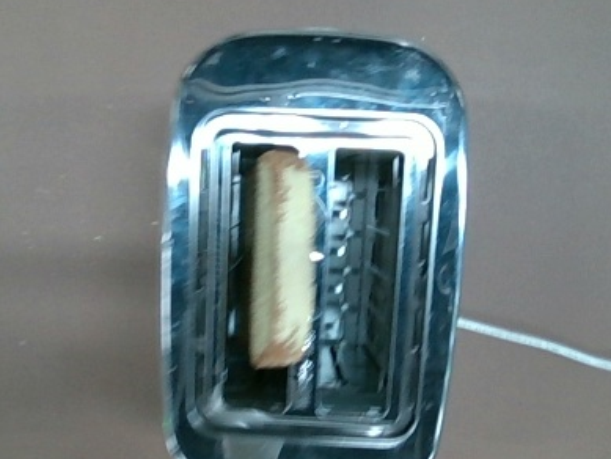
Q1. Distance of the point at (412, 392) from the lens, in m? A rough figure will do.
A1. ~0.32m

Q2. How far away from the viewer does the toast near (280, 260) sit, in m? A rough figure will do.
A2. ~0.29m

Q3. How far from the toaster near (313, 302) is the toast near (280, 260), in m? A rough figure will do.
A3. ~0.03m

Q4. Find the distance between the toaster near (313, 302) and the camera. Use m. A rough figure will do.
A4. ~0.30m

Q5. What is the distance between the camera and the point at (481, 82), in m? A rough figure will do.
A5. ~0.49m

